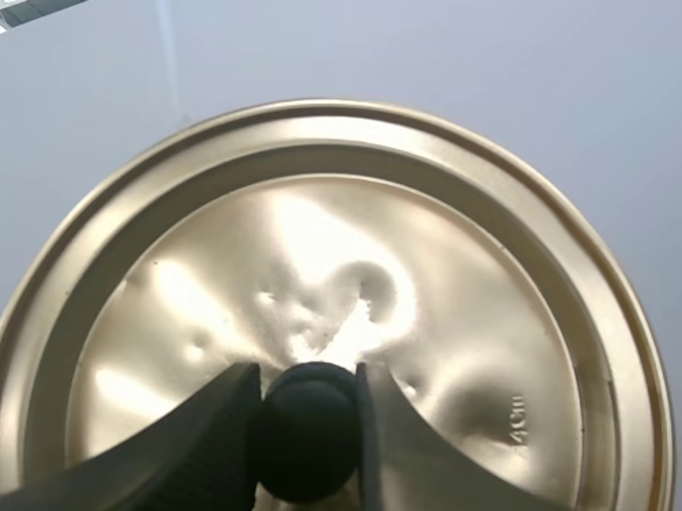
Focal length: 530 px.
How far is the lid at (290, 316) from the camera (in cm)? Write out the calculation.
Physical span ≈ 17.5 cm
Edge pixels: (22, 284), (659, 361)
Apparent span = √((659 − 22)² + (361 − 284)²) = 642 px
Depth = focal length × physical span / apparent span = 530 × 17.5 / 642 = 14.4 cm
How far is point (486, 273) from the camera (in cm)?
15.4
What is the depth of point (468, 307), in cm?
15.2
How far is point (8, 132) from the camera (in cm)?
41.8
